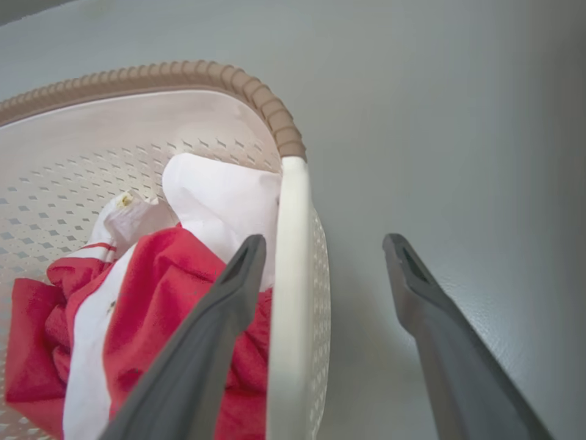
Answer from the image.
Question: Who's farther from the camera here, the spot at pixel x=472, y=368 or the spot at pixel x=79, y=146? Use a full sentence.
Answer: For the spot at pixel x=472, y=368 versus the spot at pixel x=79, y=146, the deeper object is the spot at pixel x=79, y=146.

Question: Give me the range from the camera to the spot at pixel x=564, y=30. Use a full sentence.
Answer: Looking through the camera, the spot at pixel x=564, y=30 is about 7.9 inches away.

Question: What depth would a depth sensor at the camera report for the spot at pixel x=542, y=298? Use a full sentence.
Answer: The picture puts the spot at pixel x=542, y=298 at a depth of 6.4 inches.

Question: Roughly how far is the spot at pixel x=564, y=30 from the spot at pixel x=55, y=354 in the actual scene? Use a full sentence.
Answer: Between the spot at pixel x=564, y=30 and the spot at pixel x=55, y=354, the distance is 17.1 inches.

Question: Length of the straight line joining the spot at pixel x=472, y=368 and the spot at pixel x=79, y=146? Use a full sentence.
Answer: Between the spot at pixel x=472, y=368 and the spot at pixel x=79, y=146, the distance is 9.2 inches.

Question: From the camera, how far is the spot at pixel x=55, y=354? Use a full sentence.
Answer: The camera is separated from the spot at pixel x=55, y=354 by 8.1 inches.

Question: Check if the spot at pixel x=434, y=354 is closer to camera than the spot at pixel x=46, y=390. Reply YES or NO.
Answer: YES

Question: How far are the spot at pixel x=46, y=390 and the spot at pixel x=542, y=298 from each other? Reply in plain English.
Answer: Straight-line distance, the spot at pixel x=46, y=390 to the spot at pixel x=542, y=298: 12.6 inches.

